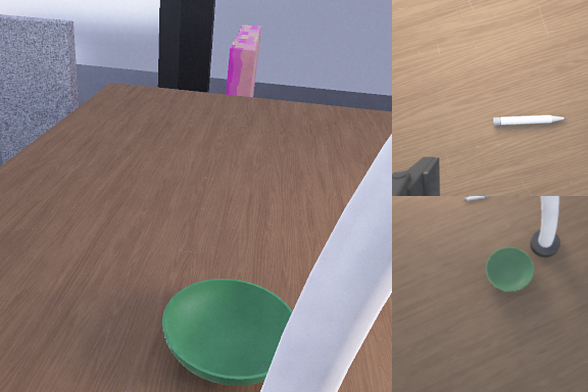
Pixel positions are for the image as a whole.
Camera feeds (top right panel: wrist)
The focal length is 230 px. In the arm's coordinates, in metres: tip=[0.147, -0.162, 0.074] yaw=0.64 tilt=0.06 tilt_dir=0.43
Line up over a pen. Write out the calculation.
Pen: pixel (526, 119)
Spot straight below the gripper: (503, 109)
Offset right in the picture: about 0.027 m
Offset up in the picture: about -0.010 m
Picture right, in the arm's axes = (cos(yaw), sin(yaw)) = (cos(0.64), sin(0.64)) = (0.802, 0.597)
Picture up, in the arm's axes = (-sin(yaw), cos(yaw)) = (-0.597, 0.802)
Move = offset right * picture right + offset up * picture up = 0.027 * (0.802, 0.597) + (-0.010) * (-0.597, 0.802) = (0.028, 0.008) m
Goal = tip + move = (0.147, -0.162) + (0.028, 0.008) = (0.175, -0.154) m
Distance to move = sqrt(0.028^2 + 0.008^2) = 0.029 m
Lined up before the move (within 0.02 m)? 0.029 >= 0.02, so no
